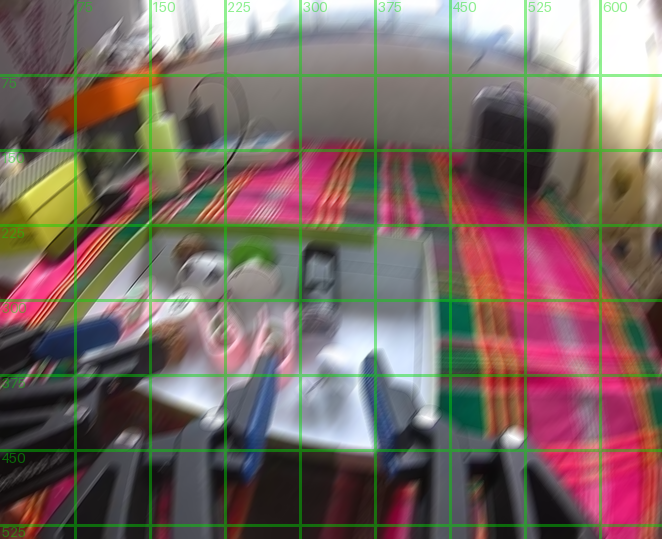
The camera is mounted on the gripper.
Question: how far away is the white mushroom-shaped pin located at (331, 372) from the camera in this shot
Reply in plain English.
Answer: Measured from the camera, the white mushroom-shaped pin located at (331, 372) is 136 millimeters away.

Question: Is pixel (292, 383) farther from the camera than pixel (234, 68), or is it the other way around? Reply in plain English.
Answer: Of pixel (292, 383) and pixel (234, 68), the camera is farther from pixel (234, 68).

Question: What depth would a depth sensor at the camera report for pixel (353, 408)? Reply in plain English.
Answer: The distance from the camera to pixel (353, 408) is 142 millimeters.

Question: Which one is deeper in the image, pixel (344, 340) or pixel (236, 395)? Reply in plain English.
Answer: As for pixel (236, 395) and pixel (344, 340), the farther away is pixel (344, 340).

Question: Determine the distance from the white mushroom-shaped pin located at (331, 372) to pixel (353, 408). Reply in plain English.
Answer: The white mushroom-shaped pin located at (331, 372) and pixel (353, 408) are 27 millimeters apart.

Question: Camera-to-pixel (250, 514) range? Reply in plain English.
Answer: The z-distance from the camera to pixel (250, 514) is 100 millimeters.

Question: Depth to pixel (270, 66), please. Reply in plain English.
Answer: Measured from the camera, pixel (270, 66) is 483 millimeters away.

